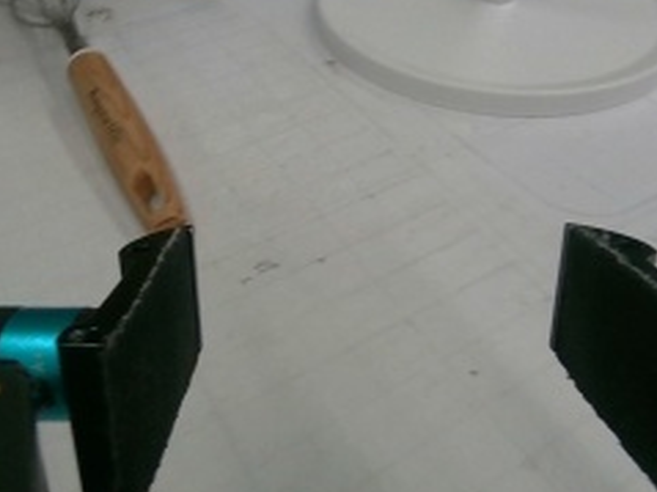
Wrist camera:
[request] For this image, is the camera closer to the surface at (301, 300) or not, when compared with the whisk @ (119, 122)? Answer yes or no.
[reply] Yes.
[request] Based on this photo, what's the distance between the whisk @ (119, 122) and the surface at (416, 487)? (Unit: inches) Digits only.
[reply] 7.3
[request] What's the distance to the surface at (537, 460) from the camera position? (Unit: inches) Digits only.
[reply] 6.7
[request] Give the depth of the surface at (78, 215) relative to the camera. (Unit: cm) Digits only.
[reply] 24.1
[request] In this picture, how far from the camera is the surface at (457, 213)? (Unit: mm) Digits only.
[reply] 239
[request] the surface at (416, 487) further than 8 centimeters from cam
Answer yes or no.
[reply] Yes.
